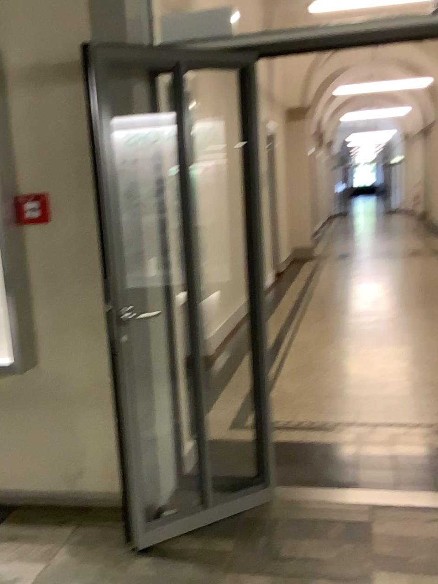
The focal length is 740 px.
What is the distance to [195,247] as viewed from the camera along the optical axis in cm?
346

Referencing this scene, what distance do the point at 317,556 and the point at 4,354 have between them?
1.73m

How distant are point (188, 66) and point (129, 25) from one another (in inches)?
13.6

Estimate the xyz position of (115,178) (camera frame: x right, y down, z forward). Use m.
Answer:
(-0.47, -0.52, 3.39)

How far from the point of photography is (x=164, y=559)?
3.10 meters

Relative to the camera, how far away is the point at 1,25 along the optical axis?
3357mm

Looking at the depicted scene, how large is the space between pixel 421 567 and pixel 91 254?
197 cm

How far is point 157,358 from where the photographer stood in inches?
143

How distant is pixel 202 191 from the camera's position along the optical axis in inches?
140

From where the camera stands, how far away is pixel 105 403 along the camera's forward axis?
3559 millimetres

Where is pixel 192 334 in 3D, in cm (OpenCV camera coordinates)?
(-12, 19, 337)

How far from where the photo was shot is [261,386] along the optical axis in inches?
139

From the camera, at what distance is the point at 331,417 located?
16.0 ft

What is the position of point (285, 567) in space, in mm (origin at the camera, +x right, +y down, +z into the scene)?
(277, 1135, 3008)

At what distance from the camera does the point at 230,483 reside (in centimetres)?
373

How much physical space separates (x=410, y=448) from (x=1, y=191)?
8.82ft
